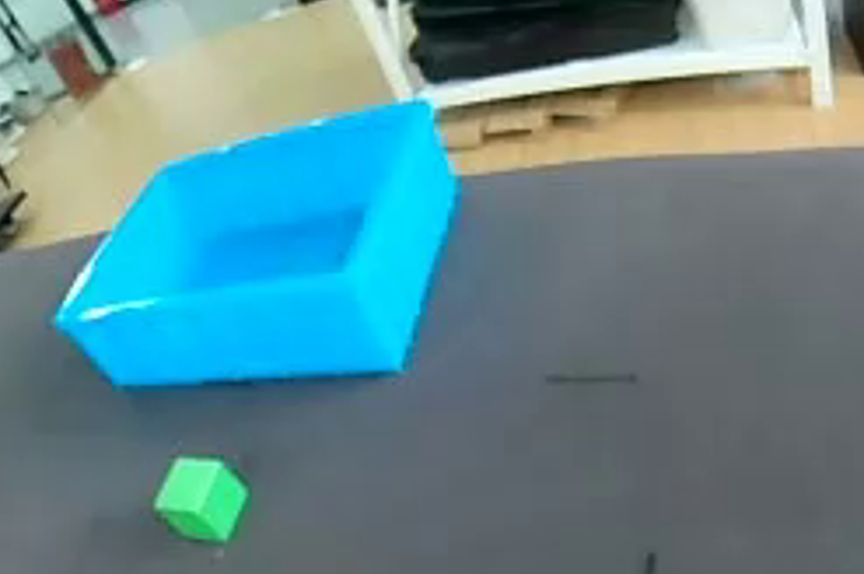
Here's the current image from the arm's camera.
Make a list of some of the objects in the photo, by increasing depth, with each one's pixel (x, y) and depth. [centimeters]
1. green cube: [201, 498]; 35.1 cm
2. blue plastic bin: [313, 250]; 50.4 cm
3. white metal shelf: [687, 57]; 158.4 cm

